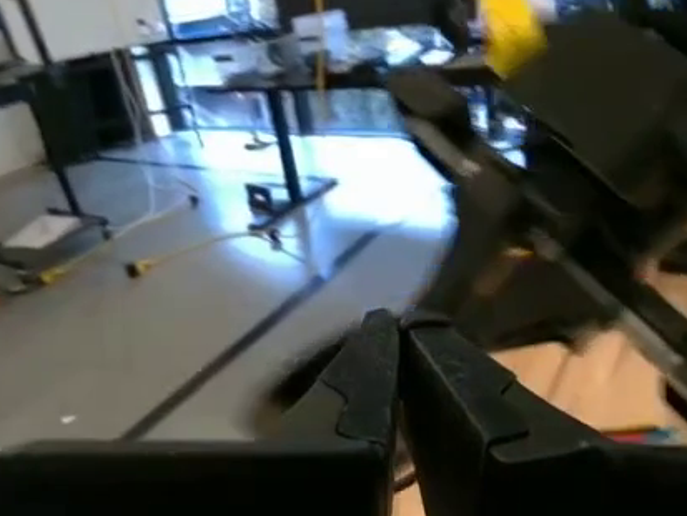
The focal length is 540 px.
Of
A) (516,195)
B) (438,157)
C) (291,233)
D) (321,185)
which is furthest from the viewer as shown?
(321,185)

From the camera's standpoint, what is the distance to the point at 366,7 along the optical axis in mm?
3344

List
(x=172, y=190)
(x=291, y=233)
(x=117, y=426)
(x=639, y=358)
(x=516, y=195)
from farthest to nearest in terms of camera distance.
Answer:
(x=172, y=190) > (x=291, y=233) > (x=117, y=426) > (x=639, y=358) > (x=516, y=195)

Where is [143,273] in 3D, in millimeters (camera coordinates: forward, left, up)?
(2736, 1022, -80)

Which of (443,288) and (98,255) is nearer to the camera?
(443,288)

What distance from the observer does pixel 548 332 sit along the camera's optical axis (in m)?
0.193

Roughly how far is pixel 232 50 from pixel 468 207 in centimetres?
275.8

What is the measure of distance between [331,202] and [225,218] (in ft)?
2.138

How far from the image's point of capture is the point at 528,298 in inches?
7.29

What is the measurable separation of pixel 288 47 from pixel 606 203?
106.29 inches

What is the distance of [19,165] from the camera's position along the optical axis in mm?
3985

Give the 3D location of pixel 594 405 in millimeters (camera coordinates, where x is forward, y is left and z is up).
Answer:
(467, -217, -128)

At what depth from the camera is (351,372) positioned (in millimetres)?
76

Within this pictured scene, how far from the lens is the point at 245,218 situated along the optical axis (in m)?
3.207

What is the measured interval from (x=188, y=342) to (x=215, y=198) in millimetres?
1611

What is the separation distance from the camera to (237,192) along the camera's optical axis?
358.8 cm

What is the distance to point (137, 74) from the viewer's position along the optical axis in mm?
4422

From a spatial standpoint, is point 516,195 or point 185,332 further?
point 185,332

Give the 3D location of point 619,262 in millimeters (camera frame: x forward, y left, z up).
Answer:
(177, -91, -1)

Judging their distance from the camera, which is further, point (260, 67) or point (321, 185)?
point (321, 185)

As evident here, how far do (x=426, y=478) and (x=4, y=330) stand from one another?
281.7 cm

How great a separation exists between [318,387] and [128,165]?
4.807 meters

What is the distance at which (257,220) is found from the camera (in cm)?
316.3
